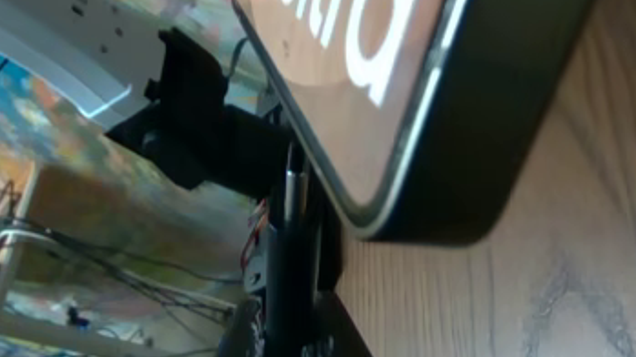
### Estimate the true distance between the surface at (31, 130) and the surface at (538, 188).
140 centimeters

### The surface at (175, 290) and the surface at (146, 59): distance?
It's about 181 centimeters.

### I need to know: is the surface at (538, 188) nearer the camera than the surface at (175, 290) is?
Yes.

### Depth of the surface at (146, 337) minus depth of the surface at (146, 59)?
214 centimeters more distance.

